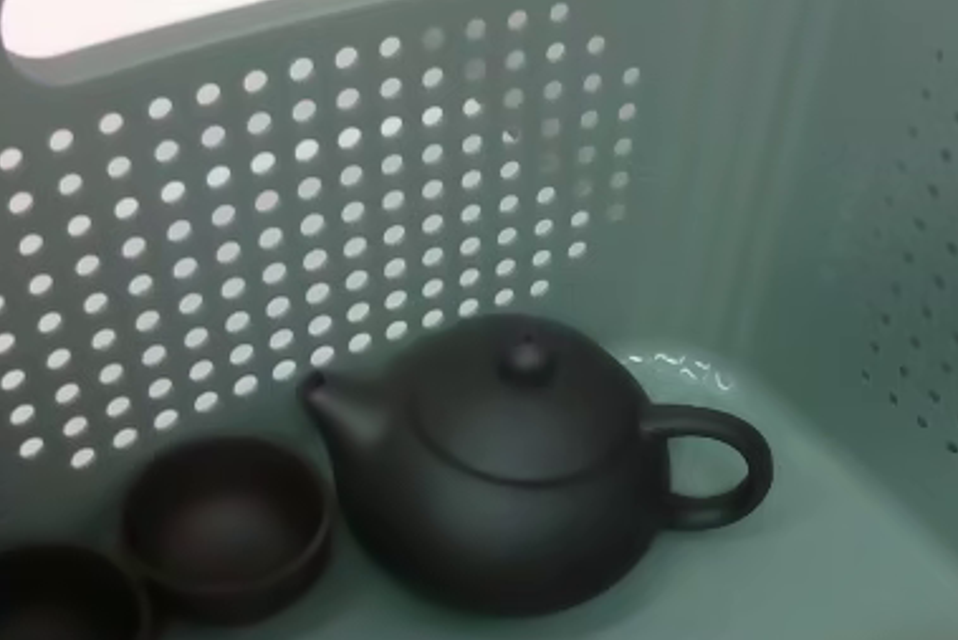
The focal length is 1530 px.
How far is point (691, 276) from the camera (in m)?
0.430
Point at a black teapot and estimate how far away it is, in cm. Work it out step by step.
Location: (524, 489)
Edge pixels: (351, 520), (689, 407)
Size in the image = √((689 - 351)² + (520 - 407)²) = 356 px
Physical size ≈ 8.7 cm
Depth = focal length × physical size / size in the image = 1530 × 8.7 / 356 = 37.4 cm
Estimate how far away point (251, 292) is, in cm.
35.1
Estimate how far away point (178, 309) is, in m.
0.341
